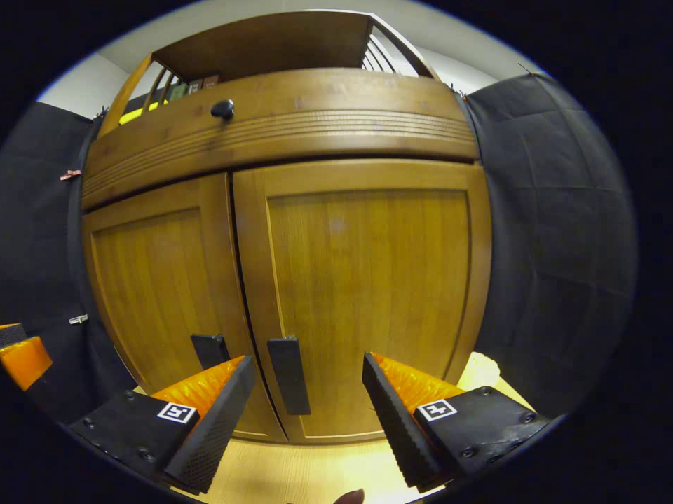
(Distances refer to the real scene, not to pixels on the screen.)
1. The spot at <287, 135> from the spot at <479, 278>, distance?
~26.9 centimetres.
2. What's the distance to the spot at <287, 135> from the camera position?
~18.3 centimetres.
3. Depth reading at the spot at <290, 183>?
~18.9 centimetres.
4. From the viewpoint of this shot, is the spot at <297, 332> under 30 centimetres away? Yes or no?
Yes.
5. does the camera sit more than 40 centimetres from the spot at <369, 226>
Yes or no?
No.
